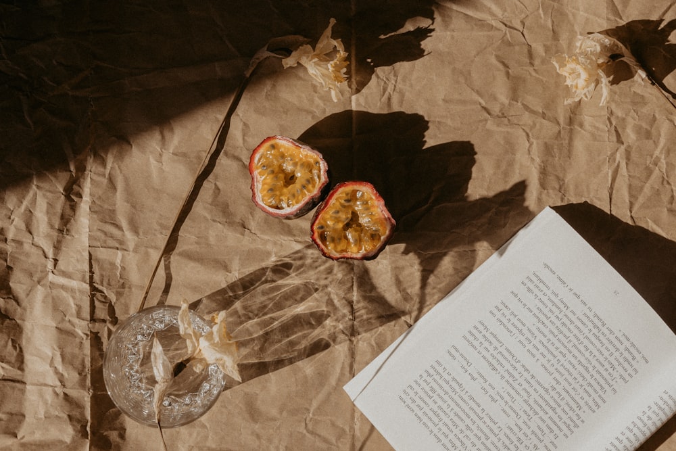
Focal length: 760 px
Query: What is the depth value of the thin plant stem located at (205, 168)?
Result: approximately 53 cm
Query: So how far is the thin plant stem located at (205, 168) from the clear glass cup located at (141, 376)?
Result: approximately 15 cm
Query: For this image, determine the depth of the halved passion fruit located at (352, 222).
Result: approximately 50 cm
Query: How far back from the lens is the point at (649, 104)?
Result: approximately 52 cm
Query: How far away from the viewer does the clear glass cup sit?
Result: approximately 52 cm
